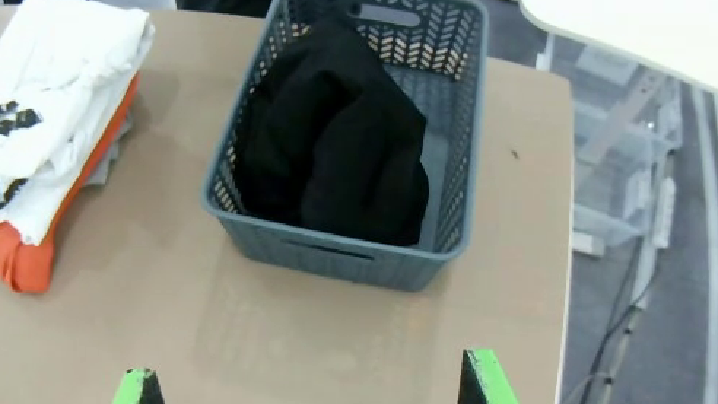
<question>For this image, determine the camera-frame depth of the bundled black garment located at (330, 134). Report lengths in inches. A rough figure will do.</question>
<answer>Approximately 16 in.</answer>
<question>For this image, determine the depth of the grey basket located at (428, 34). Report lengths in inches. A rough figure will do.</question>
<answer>Approximately 23 in.</answer>
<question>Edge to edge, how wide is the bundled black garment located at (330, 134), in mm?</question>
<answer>Approximately 164 mm.</answer>
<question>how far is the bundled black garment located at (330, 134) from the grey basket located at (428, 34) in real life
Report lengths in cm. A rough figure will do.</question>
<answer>Approximately 24 cm.</answer>
